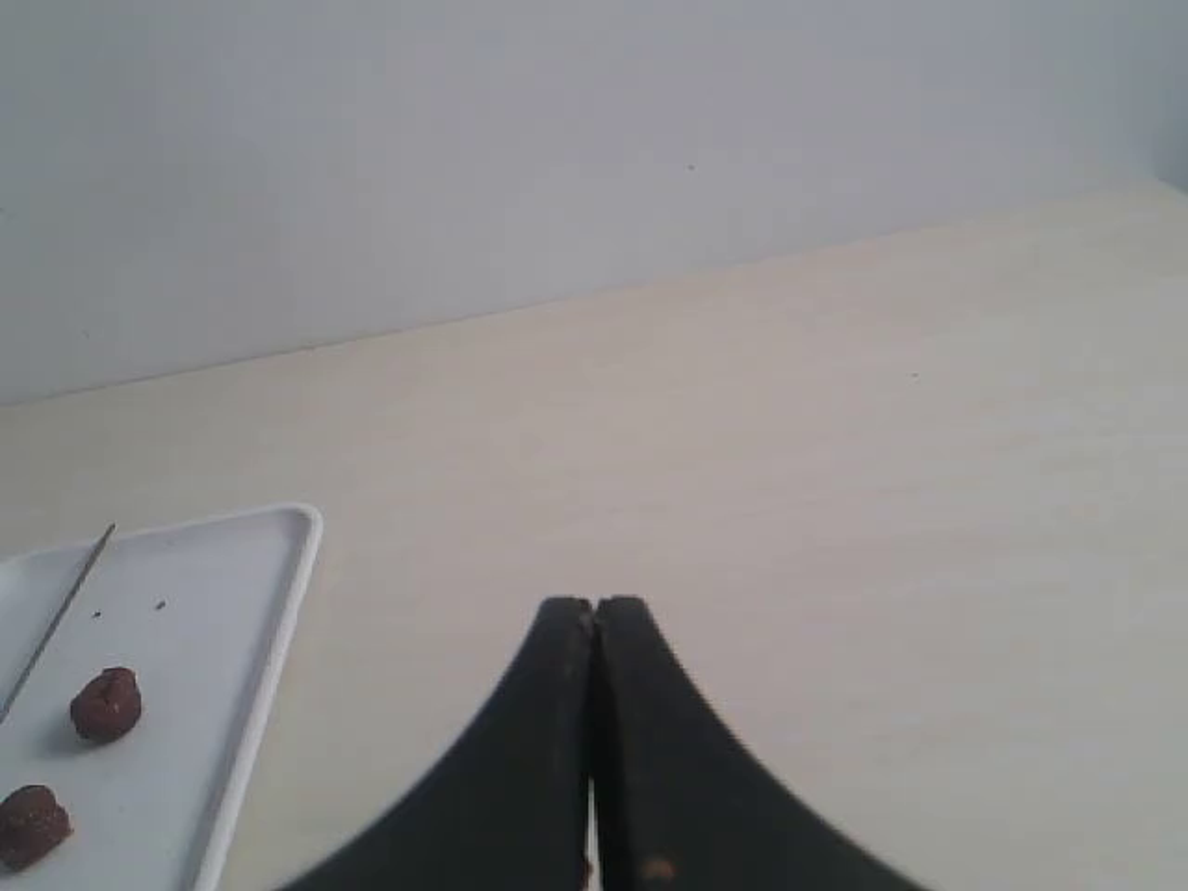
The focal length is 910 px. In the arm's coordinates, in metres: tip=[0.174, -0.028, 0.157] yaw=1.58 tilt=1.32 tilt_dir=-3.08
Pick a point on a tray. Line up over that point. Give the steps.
Tray: at (260, 659)
Where the gripper would land: below the image
Gap right in the image ≈ -0.184 m
Gap up in the image ≈ 0.190 m
Image right, in the arm's axes = (cos(yaw), sin(yaw)) = (cos(1.58), sin(1.58)) = (-0.009, 1.000)
Image up, in the arm's axes = (-sin(yaw), cos(yaw)) = (-1.000, -0.009)
Move = gap right × image right + gap up × image up = -0.184 × (-0.009, 1.000) + 0.190 × (-1.000, -0.009) = (-0.188, -0.186) m
New position = tip + move = (0.174, -0.028) + (-0.188, -0.186) = (-0.014, -0.214) m
Length of the move = √((-0.188)² + (-0.186)²) = 0.264 m
Lined up before the move (within 0.02 m)? 0.264 ≥ 0.02, so no
